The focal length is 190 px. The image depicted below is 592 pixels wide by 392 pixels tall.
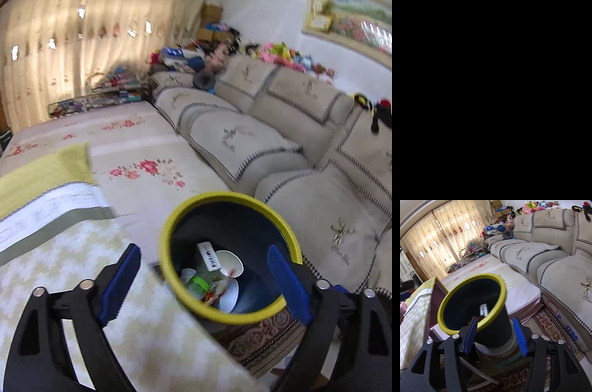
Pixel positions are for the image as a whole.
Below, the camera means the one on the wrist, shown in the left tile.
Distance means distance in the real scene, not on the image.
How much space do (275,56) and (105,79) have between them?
211.4cm

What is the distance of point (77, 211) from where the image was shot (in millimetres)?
199

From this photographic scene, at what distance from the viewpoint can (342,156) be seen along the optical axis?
87.4 centimetres

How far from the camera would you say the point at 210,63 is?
5.687 feet

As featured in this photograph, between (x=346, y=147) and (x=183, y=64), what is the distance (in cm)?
182.8

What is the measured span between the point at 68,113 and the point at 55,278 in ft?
7.756

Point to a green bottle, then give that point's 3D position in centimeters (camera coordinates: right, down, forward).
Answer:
(199, 285), at (0.7, 19.6, 37.4)

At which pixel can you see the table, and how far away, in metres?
(53,266), 0.152 metres

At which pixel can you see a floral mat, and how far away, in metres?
(132, 150), 1.253 metres

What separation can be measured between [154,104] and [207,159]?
1.152 m

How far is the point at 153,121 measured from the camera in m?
1.667

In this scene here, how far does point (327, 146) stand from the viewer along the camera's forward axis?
0.979 metres

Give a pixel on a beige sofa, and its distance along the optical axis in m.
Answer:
[309, 136], 1.052 m

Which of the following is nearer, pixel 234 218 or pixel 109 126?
pixel 234 218

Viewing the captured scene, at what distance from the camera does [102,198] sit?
0.241m

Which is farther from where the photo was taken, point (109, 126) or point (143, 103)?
point (143, 103)

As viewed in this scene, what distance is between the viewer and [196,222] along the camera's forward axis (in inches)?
13.76

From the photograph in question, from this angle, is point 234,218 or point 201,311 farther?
point 234,218

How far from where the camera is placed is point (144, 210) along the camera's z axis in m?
0.908

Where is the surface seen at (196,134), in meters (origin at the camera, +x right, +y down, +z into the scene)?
(0.001, -0.421, 1.217)

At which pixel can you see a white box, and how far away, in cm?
(210, 257), 38.8 cm

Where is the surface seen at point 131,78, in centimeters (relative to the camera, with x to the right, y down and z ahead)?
(-89.7, -162.1, 206.1)
